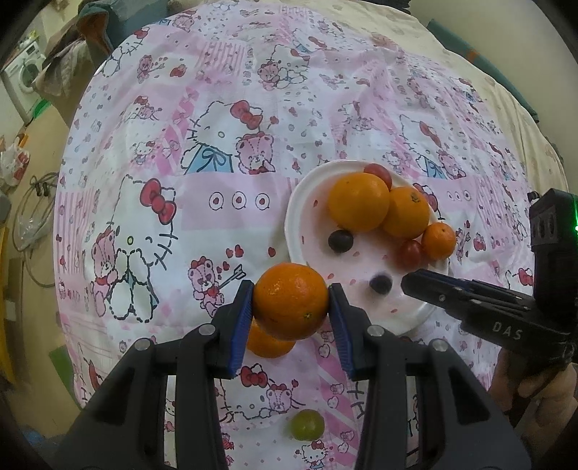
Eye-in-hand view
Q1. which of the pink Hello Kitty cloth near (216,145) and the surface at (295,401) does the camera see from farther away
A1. The pink Hello Kitty cloth near (216,145) is further.

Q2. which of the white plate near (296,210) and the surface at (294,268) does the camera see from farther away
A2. The white plate near (296,210) is further.

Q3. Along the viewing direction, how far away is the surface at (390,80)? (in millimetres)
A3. That's 362 mm.

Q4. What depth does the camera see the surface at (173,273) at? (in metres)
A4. 0.169 m, roughly.

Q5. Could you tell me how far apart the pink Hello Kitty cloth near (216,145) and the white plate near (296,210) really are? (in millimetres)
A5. Around 118 mm.

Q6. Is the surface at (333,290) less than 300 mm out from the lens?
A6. yep

